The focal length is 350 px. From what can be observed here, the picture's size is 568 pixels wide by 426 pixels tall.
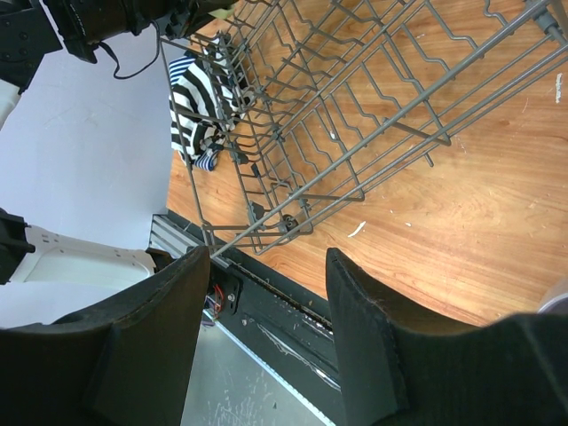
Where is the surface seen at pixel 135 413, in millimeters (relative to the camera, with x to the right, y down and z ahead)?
(-33, 46, 77)

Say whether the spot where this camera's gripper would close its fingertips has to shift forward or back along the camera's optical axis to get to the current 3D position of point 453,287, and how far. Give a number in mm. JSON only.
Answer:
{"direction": "forward", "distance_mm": 216}

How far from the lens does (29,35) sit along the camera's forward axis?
297mm

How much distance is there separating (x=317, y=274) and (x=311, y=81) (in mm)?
280

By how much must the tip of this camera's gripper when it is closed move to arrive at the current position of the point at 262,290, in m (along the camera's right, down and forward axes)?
(-0.026, 0.116, 0.439)

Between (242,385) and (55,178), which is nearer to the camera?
(242,385)

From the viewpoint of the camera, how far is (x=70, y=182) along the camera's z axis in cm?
75.8

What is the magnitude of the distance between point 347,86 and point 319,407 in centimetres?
44.9

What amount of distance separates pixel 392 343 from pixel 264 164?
48.9 centimetres

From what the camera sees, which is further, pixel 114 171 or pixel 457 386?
pixel 114 171

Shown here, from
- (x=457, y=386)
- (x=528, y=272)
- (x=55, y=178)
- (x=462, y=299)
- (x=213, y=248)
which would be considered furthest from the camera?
(x=55, y=178)

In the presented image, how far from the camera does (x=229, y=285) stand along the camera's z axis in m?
0.646

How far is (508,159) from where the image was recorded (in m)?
0.331

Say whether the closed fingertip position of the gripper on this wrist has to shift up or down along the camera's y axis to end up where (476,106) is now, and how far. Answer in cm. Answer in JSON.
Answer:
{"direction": "up", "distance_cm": 12.4}

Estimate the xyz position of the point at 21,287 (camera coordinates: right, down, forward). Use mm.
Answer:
(-563, 167, 740)

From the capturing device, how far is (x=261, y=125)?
497mm

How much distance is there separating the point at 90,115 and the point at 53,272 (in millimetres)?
425

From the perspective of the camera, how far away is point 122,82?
0.774 metres

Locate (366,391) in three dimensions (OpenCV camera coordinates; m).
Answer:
(0.020, 0.042, 0.080)

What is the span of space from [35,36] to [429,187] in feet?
1.351

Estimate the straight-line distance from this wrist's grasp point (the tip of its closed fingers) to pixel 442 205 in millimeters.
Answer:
292

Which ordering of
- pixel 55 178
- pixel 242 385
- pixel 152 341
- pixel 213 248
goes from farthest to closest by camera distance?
pixel 55 178 → pixel 242 385 → pixel 213 248 → pixel 152 341

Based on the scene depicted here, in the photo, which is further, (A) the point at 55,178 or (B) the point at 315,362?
(A) the point at 55,178

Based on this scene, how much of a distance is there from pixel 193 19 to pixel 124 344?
1.365ft

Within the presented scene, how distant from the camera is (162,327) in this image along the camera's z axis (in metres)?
0.092

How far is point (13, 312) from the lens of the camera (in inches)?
29.27

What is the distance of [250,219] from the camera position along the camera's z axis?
48.2 cm
